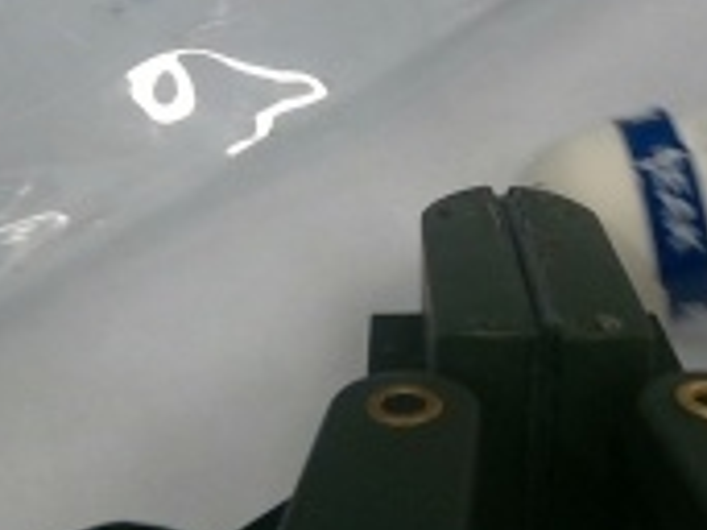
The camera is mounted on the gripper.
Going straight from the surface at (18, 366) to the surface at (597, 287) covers 7.6 cm.
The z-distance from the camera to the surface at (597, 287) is 8.1 cm.
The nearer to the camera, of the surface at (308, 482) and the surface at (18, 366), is the surface at (308, 482).
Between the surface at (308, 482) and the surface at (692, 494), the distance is 2.7 cm.
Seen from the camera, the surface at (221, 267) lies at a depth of 12.4 cm.
